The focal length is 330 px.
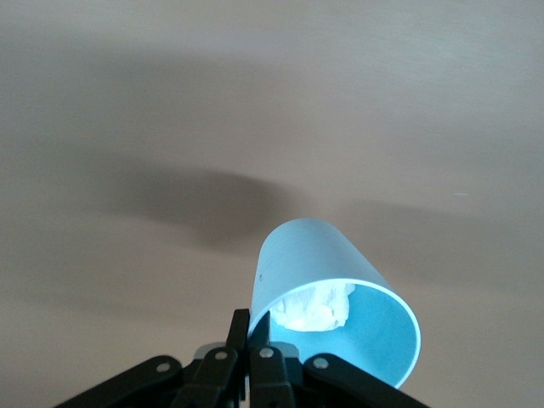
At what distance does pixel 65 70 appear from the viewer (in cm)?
24.9

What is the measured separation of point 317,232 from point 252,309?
58 mm

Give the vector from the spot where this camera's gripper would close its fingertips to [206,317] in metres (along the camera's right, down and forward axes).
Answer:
(-0.061, 0.058, 0.181)

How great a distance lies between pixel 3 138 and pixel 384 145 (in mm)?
315

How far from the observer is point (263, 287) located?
0.15m

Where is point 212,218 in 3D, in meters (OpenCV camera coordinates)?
(-0.056, 0.011, 0.296)

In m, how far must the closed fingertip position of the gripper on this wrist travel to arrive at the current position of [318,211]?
0.14

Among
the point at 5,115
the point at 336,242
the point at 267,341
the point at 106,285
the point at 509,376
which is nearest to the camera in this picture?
the point at 267,341

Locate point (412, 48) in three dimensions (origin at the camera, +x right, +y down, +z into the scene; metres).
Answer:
(0.099, -0.113, 0.234)

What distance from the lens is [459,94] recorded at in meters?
0.24

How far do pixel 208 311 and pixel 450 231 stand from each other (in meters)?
0.25

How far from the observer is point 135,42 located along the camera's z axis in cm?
23.9

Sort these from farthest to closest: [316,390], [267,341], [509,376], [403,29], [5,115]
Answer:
[509,376]
[5,115]
[403,29]
[267,341]
[316,390]

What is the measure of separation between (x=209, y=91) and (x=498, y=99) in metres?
0.22

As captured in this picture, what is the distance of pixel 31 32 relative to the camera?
0.784 feet

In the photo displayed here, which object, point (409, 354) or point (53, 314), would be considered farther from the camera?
point (53, 314)

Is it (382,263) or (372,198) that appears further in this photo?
(382,263)

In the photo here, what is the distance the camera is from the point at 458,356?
0.35 meters

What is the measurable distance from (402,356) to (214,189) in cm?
19.3

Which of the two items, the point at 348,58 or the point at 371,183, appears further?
the point at 371,183

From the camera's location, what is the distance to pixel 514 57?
0.765 ft

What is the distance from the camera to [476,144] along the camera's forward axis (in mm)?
260

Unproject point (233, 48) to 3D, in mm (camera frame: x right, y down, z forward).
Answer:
(-30, -114, 238)

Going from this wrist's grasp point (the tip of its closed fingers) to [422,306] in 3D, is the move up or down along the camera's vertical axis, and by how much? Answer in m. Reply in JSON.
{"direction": "down", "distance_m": 0.042}

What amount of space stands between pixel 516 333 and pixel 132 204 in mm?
403

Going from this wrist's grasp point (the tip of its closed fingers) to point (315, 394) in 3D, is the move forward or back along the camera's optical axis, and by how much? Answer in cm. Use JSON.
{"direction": "back", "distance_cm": 5.8}

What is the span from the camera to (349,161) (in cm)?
27.0
